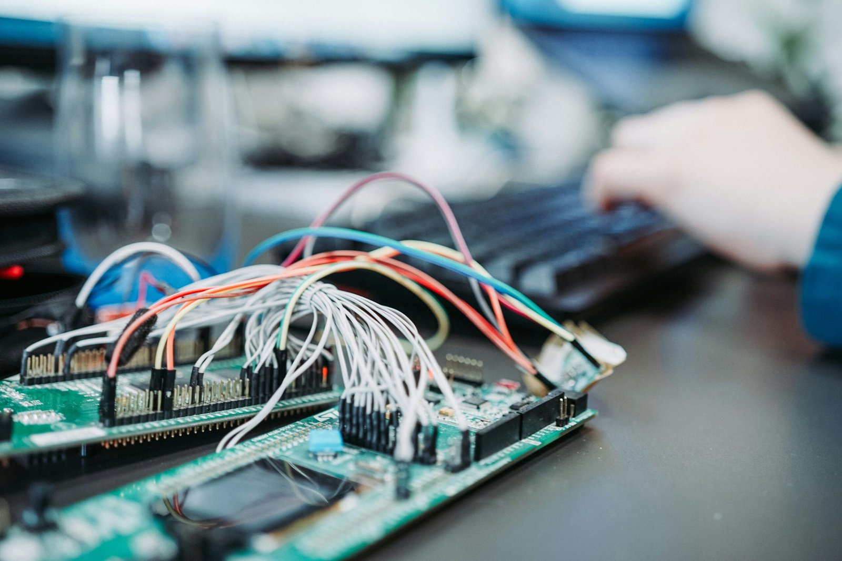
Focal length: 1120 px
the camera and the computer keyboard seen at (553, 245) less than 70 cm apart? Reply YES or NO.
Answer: YES
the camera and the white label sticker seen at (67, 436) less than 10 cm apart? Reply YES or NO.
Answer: NO
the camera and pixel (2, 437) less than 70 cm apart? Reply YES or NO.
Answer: YES
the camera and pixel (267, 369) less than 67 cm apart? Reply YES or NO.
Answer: YES
